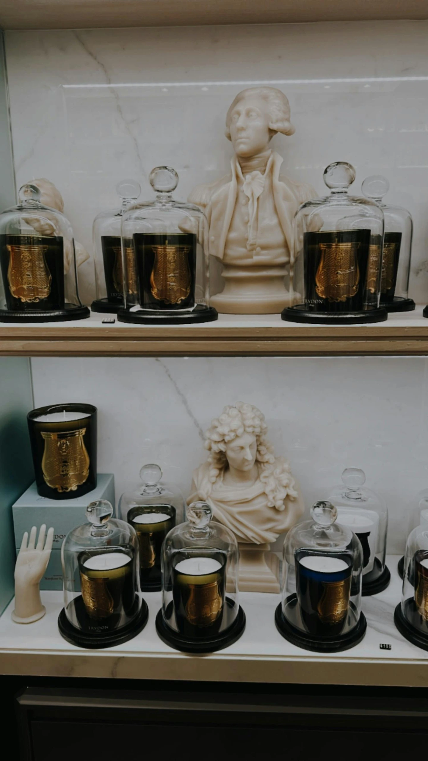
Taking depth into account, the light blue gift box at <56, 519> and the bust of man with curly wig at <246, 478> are 12.3 inches apart.
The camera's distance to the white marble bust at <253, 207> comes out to 37.9 inches.
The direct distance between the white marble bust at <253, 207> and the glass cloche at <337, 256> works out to 6.2 inches.
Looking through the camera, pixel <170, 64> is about 41.6 inches away.
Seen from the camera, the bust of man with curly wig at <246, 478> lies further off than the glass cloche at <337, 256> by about 8.4 inches.
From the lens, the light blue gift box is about 42.3 inches away.
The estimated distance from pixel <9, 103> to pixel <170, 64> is 10.6 inches.
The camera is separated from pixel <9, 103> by 42.6 inches.
